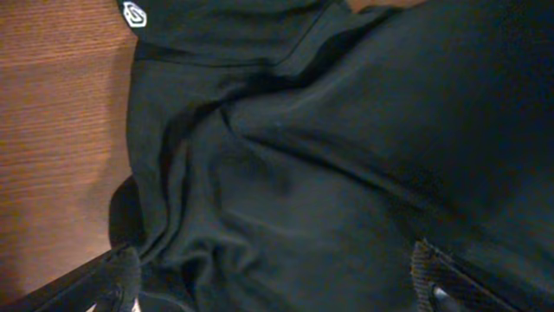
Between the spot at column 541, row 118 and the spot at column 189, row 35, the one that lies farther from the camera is the spot at column 541, row 118.
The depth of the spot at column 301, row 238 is 0.26 m.
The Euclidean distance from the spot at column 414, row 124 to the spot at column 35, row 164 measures 0.32 m.
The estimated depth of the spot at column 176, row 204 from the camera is 0.24 m.
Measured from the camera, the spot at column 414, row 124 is 0.25 m away.
